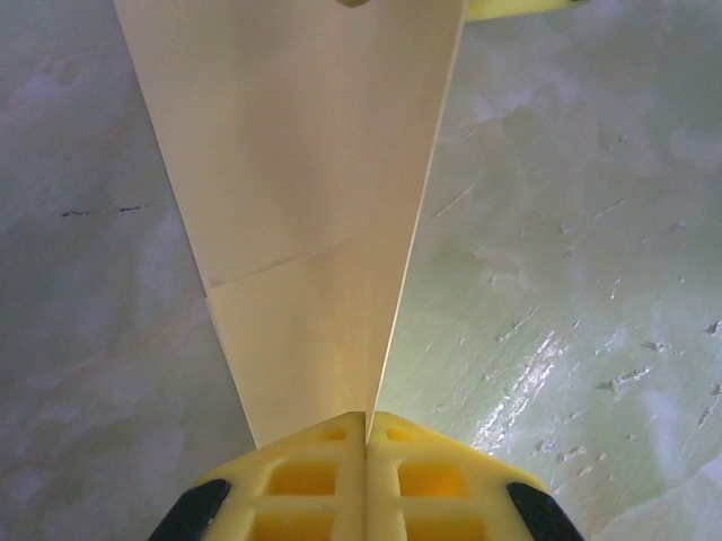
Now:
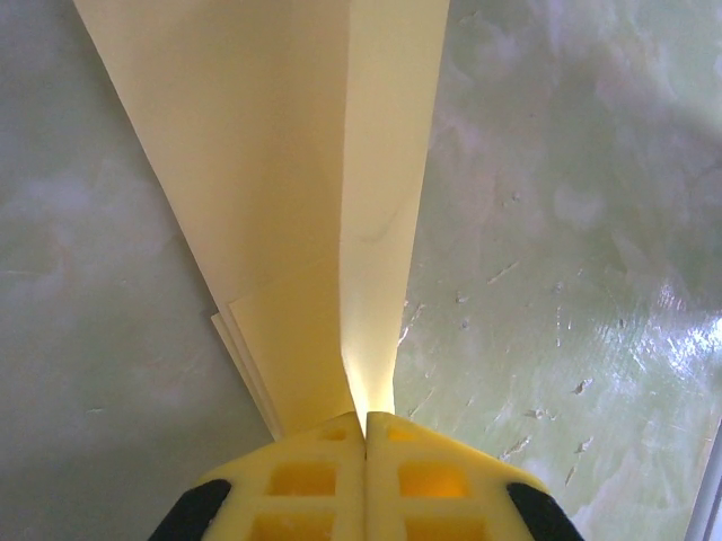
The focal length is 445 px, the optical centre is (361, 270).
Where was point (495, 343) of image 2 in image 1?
[604, 273]
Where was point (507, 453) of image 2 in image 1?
[621, 379]
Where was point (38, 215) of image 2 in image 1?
[234, 158]
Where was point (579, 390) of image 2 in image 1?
[712, 331]
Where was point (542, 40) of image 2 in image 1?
out of view
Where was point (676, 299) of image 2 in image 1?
out of view
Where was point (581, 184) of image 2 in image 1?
[705, 125]
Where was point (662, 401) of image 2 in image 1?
out of view
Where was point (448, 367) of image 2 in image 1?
[553, 290]
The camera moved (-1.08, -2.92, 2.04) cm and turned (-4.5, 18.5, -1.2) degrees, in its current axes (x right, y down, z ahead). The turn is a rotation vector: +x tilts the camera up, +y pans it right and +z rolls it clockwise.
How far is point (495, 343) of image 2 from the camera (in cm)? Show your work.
In image 1: (604, 273)
Lens distortion: small
Without the rotation = (604, 273) rotated by (4.5, -18.5, 1.2) degrees = (441, 242)
Disparity in y = 242 − 343 = -101 px
Pixels from centre = 242 − 270 = -28 px
Depth = (focal length × move down − pixels from centre × move ahead) / disparity = (445 × (-2.92) − (-28) × 2.04) / (-101) = (-1299.4 − (-57.12)) / (-101) = -1242.28 / (-101) = 12.3 cm
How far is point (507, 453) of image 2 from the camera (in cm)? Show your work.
In image 1: (621, 379)
Lens distortion: small
Without the rotation = (621, 379) rotated by (4.5, -18.5, 1.2) degrees = (450, 335)
Disparity in y = 335 − 453 = -118 px
Pixels from centre = 335 − 270 = 65 px
Depth = (focal length × move down − pixels from centre × move ahead) / disparity = (445 × (-2.92) − 65 × 2.04) / (-118) = (-1299.4 − 132.6) / (-118) = -1432 / (-118) = 12.1 cm
